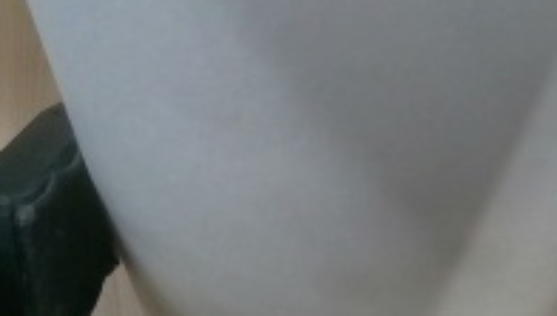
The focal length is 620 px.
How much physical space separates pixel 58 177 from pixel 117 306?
0.430 feet

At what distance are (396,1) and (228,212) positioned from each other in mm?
28

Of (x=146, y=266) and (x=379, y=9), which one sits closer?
(x=379, y=9)

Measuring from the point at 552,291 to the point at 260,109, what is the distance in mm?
45

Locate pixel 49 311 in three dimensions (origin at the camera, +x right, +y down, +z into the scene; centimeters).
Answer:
(-2.7, 1.8, 7.4)

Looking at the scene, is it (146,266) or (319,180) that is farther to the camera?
(146,266)

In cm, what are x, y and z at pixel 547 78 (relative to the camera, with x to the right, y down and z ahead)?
(2.1, -0.6, 4.8)

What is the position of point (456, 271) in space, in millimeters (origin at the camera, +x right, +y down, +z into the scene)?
(18, 12, 65)

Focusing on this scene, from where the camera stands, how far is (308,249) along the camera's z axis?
0.207 ft

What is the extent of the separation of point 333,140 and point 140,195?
0.025 metres

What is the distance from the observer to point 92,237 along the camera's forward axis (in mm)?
83

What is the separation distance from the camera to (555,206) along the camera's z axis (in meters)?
0.061

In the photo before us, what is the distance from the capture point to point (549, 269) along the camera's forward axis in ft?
0.230

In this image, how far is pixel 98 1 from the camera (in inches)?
2.00

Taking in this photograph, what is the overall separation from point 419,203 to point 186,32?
0.086 feet

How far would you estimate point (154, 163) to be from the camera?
6.2 centimetres

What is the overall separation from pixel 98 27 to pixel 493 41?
3.3 cm

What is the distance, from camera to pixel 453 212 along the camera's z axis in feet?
0.192

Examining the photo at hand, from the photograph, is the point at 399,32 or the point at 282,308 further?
the point at 282,308

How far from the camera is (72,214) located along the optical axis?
0.077m

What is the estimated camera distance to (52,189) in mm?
73
